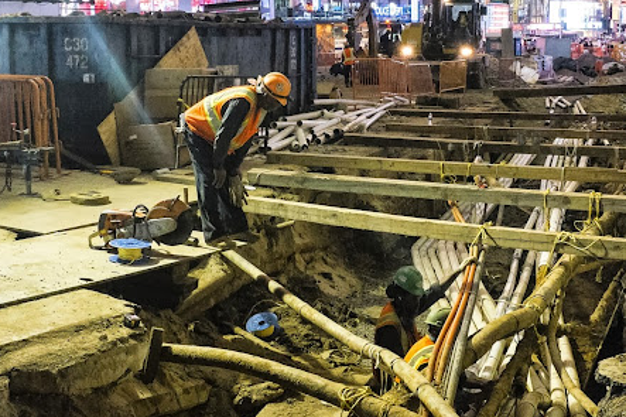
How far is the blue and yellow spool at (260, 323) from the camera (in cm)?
842.2
